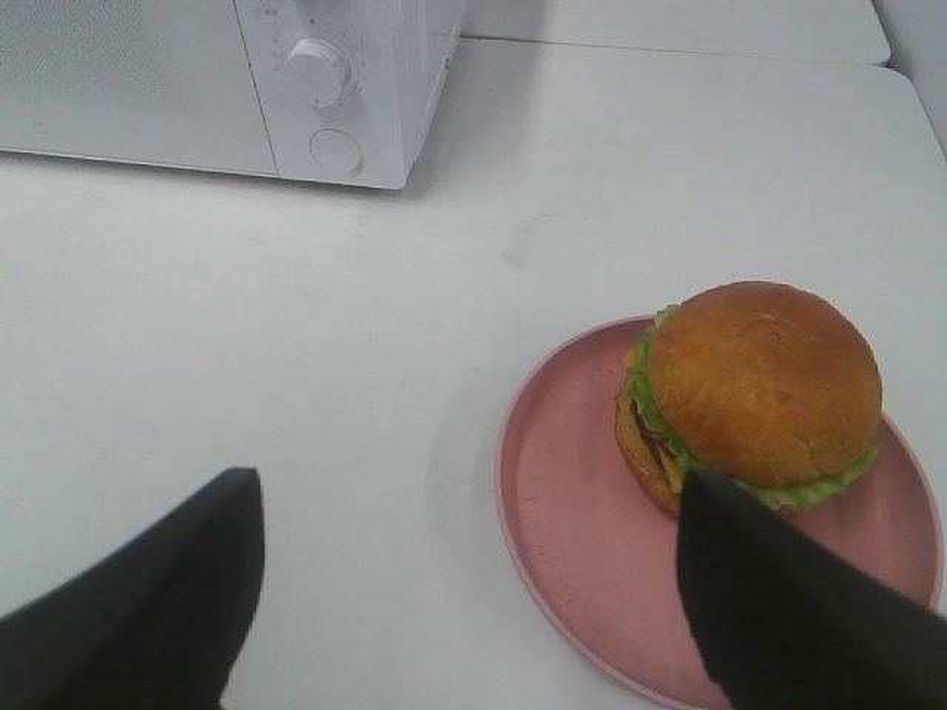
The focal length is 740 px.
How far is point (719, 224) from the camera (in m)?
0.521
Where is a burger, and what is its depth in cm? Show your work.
Pixel: (755, 383)
Endpoints: (616, 401), (881, 394)
Size in the image = √((881 − 616)² + (401 − 394)²) = 265 px
Real size ≈ 12.0 cm
Depth = focal length × real size ÷ size in the image = 740 × 12.0 ÷ 265 = 33.5 cm
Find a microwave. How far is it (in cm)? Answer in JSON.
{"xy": [293, 89], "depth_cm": 45.4}
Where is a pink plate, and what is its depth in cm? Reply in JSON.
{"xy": [589, 540], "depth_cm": 36.3}
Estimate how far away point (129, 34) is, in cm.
46.5
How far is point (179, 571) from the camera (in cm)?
8.6
